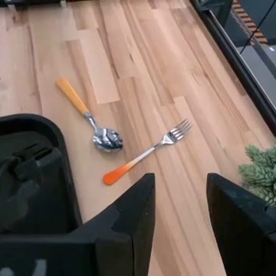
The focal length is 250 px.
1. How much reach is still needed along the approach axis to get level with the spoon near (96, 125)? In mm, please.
Roughly 303 mm ahead of the tips.
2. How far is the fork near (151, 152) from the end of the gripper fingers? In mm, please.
Estimated at 301 mm.
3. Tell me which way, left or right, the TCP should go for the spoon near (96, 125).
Easy: left.
